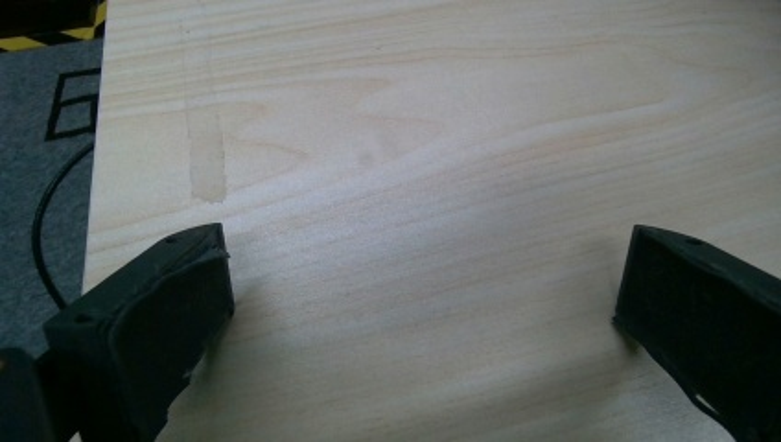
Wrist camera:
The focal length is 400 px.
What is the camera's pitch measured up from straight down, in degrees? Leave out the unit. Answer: 27
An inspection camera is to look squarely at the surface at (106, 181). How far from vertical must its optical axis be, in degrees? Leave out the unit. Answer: 0
